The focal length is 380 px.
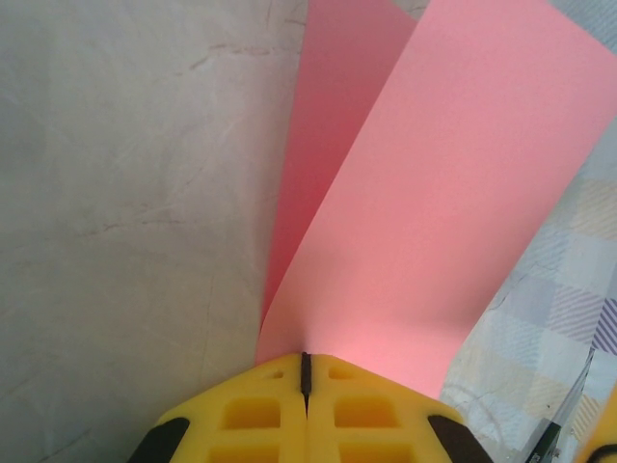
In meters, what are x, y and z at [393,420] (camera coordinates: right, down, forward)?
(0.016, 0.032, 0.065)

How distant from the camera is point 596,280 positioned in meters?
0.418

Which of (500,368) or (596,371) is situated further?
(596,371)

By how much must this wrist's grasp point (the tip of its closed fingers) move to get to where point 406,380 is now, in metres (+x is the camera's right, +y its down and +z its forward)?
(0.036, 0.017, 0.041)

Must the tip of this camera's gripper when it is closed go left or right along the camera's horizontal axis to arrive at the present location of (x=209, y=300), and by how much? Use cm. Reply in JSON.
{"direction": "left", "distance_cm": 1.8}

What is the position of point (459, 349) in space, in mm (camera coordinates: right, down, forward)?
(70, 53, 169)

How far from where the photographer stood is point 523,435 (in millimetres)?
338

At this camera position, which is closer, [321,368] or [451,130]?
[321,368]

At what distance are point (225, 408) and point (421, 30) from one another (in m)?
0.092

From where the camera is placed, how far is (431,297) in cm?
12.5

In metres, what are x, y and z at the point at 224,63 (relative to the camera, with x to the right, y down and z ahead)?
(-0.013, -0.028, 0.061)

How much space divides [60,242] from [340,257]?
57mm

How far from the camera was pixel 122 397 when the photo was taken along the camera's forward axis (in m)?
0.064

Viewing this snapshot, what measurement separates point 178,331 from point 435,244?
0.080 metres

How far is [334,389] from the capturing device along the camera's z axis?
0.235 ft

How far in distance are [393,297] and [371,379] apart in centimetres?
3.8

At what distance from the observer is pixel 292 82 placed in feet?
0.234

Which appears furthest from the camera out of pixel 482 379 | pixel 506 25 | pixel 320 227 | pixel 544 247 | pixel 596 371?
pixel 596 371

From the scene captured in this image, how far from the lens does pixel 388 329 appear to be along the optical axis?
4.43 inches

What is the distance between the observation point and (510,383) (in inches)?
10.10

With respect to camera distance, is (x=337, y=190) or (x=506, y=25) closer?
(x=337, y=190)

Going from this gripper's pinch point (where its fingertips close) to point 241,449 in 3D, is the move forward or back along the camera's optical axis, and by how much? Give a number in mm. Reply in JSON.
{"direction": "back", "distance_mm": 35}

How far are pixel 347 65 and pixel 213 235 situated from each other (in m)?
0.044

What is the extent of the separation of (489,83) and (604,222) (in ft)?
1.155

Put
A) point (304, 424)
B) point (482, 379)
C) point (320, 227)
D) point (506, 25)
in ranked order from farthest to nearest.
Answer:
point (482, 379) > point (506, 25) > point (320, 227) > point (304, 424)

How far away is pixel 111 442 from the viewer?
0.210 feet

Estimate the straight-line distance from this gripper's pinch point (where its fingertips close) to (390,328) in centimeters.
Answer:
3.3
